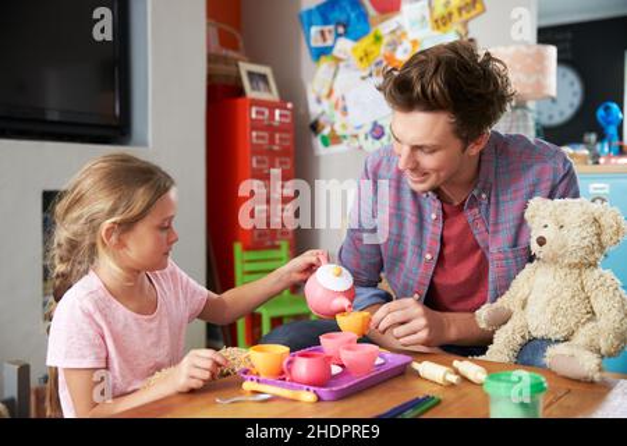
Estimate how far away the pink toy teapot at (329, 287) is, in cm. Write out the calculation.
Opposite edges: (329, 263), (329, 318)
True span ≈ 10.2 cm
Span in pixels = 318 - 263 = 55 px
Focal length ≈ 660 px
Depth = focal length · true span / span in pixels = 660 · 10.2 / 55 = 122.4 cm
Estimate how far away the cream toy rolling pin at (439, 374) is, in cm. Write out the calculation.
Opposite edges: (411, 364), (460, 381)
True span ≈ 8.0 cm
Span in pixels = √((460 - 411)² + (381 - 364)²) = 52 px
Depth = focal length · true span / span in pixels = 660 · 8.0 / 52 = 101.5 cm
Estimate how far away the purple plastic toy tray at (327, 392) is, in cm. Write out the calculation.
Opposite edges: (243, 380), (410, 357)
True span ≈ 25.6 cm
Span in pixels = √((410 - 243)² + (380 - 357)²) = 169 px
Depth = focal length · true span / span in pixels = 660 · 25.6 / 169 = 100.0 cm
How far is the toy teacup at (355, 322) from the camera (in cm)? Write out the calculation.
Opposite edges: (335, 320), (371, 320)
True span ≈ 6.3 cm
Span in pixels = 371 - 335 = 36 px
Depth = focal length · true span / span in pixels = 660 · 6.3 / 36 = 115.5 cm
